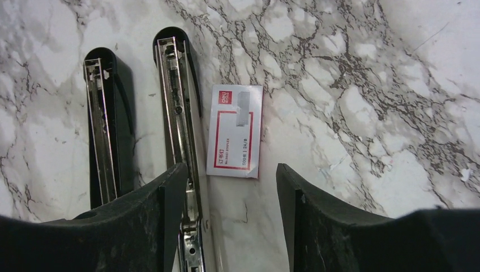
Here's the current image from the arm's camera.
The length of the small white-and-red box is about 68 mm.
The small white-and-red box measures 39 mm across.
